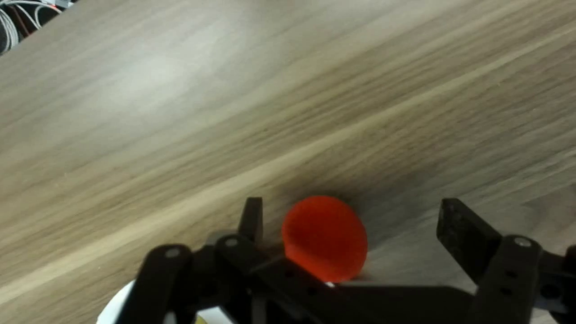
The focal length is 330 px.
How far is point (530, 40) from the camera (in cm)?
15.8
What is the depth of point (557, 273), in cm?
10.9
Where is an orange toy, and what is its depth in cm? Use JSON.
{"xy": [325, 237], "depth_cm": 16.0}
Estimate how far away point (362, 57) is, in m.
0.17
